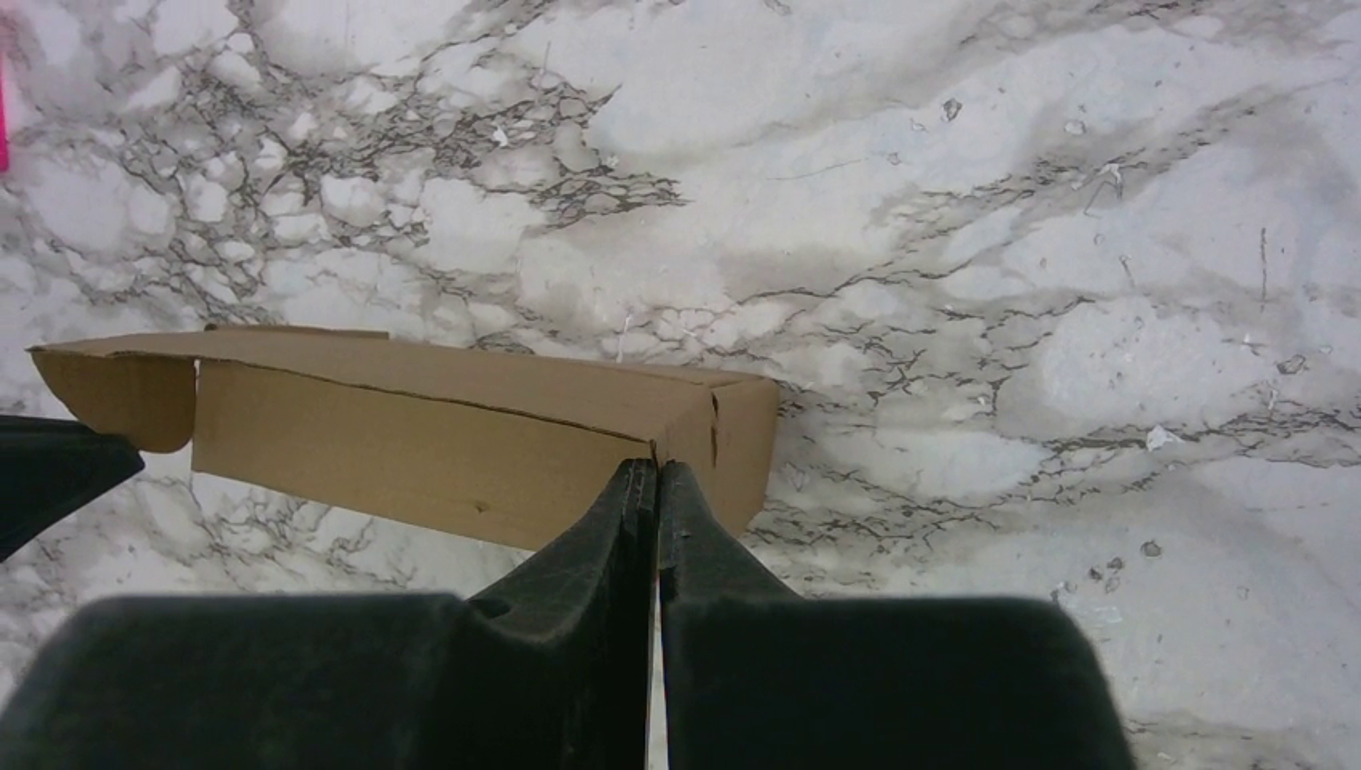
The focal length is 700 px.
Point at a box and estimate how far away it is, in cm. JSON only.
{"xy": [469, 441], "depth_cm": 19.5}
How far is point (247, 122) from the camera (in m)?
0.346
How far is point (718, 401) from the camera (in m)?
0.196
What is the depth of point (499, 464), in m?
0.193
